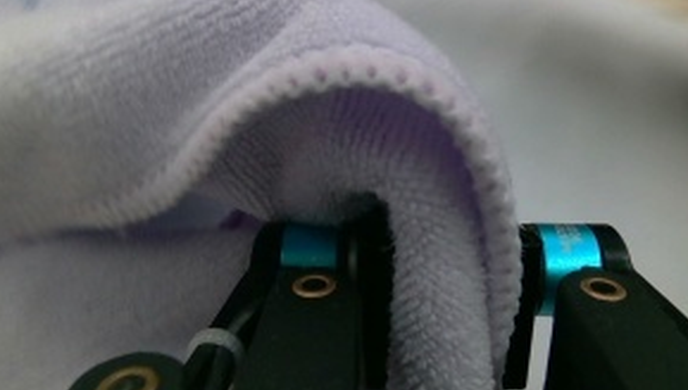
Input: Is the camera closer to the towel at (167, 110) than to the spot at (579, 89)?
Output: Yes.
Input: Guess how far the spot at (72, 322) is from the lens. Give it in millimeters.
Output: 114 mm.
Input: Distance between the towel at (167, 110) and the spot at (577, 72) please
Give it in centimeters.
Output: 25 cm.
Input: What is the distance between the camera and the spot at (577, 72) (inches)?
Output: 11 in.
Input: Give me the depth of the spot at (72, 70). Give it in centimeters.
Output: 8 cm.
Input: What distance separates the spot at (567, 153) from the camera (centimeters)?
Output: 23 cm.
